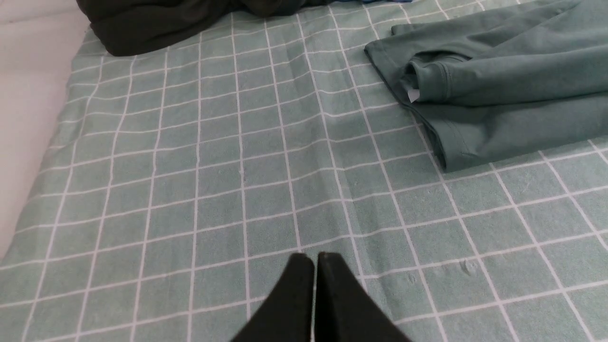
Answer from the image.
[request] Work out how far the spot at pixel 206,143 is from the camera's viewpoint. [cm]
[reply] 48.6 centimetres
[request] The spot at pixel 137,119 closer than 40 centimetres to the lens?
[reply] No
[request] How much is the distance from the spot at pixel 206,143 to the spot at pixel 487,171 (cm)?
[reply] 29.7 centimetres
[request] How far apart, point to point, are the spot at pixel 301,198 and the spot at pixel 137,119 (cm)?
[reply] 25.3 centimetres
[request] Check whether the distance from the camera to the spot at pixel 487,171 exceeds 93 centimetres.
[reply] No
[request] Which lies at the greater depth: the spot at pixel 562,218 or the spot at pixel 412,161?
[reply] The spot at pixel 412,161
